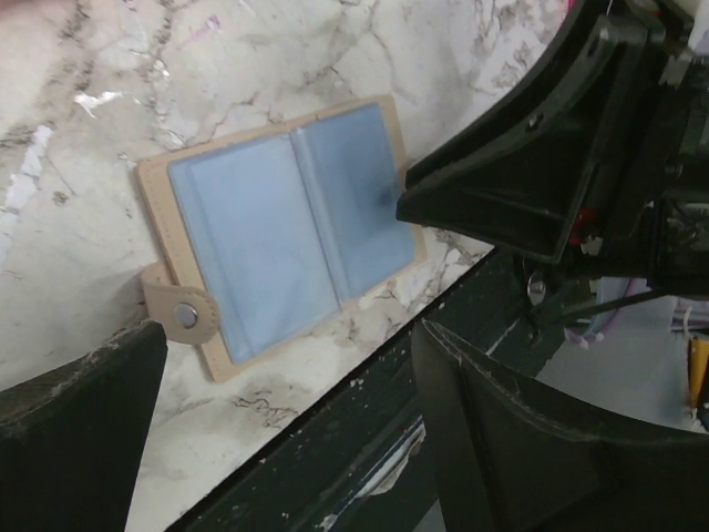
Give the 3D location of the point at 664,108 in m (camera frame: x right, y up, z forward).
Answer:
(0.110, 0.056, 0.181)

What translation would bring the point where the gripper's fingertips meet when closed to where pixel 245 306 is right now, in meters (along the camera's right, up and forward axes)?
(-0.031, 0.002, 0.074)

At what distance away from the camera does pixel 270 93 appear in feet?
0.762

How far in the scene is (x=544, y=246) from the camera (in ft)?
0.767

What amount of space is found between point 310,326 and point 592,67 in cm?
16.8

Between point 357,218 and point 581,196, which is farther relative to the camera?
point 357,218

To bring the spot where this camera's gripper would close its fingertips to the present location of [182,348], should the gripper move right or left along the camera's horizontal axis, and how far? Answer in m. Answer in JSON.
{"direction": "left", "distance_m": 0.056}

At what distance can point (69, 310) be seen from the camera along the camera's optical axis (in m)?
0.173

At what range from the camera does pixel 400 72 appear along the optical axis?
0.297 metres

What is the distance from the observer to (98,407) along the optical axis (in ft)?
0.310

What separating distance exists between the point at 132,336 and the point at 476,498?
0.091m

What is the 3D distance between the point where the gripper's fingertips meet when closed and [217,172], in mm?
94

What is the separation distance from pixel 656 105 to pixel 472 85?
0.613 feet

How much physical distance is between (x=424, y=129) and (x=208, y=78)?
6.03 inches

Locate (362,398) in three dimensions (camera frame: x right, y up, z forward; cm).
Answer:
(0.4, -7.9, 28.8)

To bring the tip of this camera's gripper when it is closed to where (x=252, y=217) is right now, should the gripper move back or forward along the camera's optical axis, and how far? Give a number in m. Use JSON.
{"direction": "forward", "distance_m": 0.071}

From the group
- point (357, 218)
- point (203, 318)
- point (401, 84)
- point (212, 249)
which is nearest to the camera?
point (203, 318)

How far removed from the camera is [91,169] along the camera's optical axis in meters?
0.176

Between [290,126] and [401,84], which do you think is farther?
[401,84]

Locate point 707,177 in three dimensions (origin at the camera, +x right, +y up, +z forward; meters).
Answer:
(0.140, 0.035, 0.203)

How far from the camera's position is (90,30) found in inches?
6.86

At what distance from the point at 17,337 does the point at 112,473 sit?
0.302ft

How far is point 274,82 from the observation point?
0.233 m

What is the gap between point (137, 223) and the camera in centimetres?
19.0

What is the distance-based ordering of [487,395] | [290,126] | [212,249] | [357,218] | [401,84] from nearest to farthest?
1. [487,395]
2. [212,249]
3. [290,126]
4. [357,218]
5. [401,84]

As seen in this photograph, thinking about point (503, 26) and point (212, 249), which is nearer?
point (212, 249)

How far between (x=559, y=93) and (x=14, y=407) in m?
0.204
